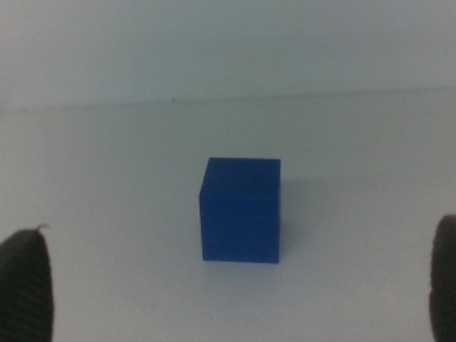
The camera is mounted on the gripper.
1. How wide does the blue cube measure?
Looks like 2.0 inches.
